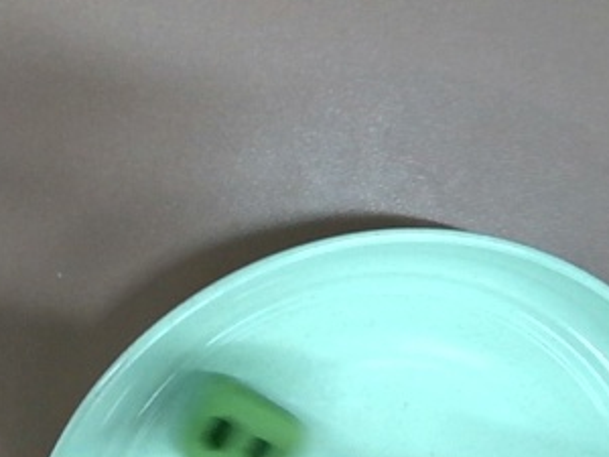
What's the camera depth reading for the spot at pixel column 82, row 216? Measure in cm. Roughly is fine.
21 cm
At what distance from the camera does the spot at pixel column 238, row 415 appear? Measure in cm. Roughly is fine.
21 cm
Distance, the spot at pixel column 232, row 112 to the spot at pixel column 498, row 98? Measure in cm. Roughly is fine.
7 cm
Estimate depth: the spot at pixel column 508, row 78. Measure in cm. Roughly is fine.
22 cm
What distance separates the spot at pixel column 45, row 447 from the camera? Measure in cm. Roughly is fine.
21 cm
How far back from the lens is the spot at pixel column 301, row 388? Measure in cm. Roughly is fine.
21 cm
